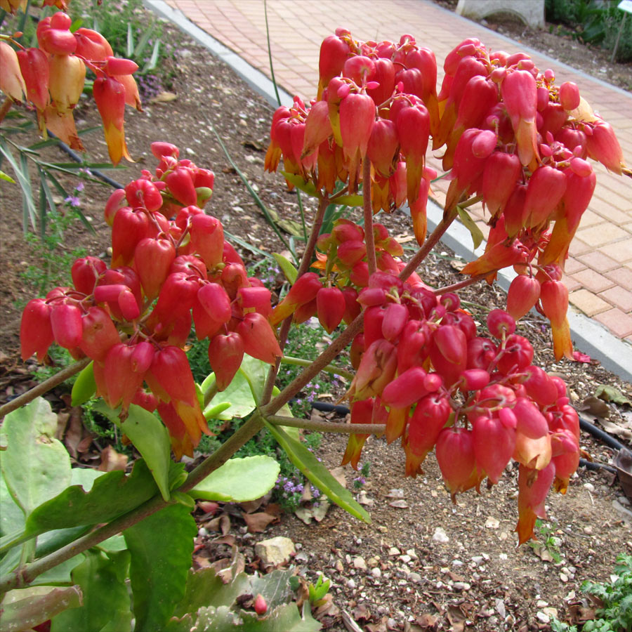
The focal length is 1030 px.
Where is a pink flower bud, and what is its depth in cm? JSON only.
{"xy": [67, 325], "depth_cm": 50.9}
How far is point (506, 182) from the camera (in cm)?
52.5
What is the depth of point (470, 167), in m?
0.537
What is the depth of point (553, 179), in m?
0.516
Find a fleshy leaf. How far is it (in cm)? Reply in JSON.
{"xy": [95, 501], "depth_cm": 60.7}
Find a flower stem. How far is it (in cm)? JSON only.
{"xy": [289, 319], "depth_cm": 68.9}
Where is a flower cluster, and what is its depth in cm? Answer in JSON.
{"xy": [157, 300], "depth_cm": 53.3}
